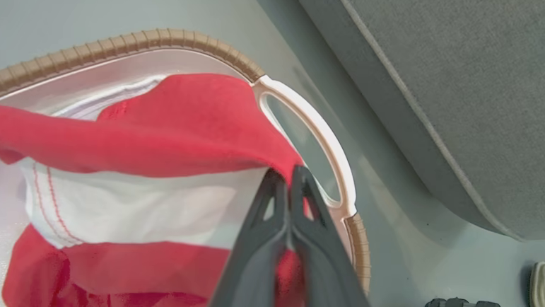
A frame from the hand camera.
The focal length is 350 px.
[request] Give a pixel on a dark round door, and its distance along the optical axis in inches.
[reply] The camera can't see the dark round door from here.
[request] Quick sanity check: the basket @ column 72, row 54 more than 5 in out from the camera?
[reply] Yep.
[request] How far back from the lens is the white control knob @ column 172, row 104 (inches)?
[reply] I'd need a view that shows the white control knob, and this one doesn't.
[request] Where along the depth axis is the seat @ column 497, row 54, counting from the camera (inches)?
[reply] It's roughly 10.9 in from the lens.
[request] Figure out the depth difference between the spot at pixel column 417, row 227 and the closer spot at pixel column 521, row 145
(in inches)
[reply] It's 6.8 in farther away.
